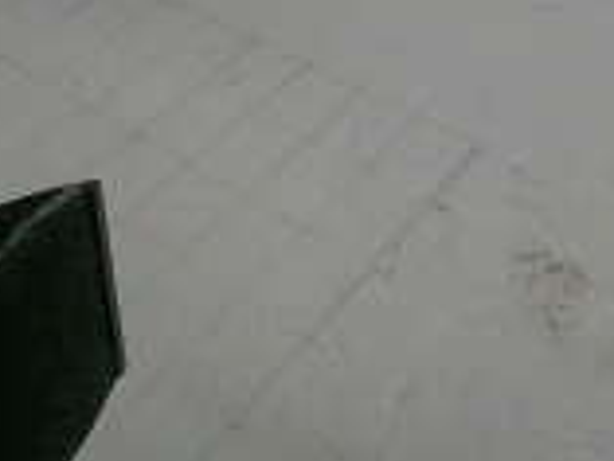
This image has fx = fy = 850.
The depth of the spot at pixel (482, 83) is 0.233 meters.
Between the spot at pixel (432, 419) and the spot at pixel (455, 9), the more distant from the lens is the spot at pixel (455, 9).
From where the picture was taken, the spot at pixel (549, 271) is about 0.190 meters away.
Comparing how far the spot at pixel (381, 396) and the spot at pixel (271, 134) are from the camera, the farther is the spot at pixel (271, 134).
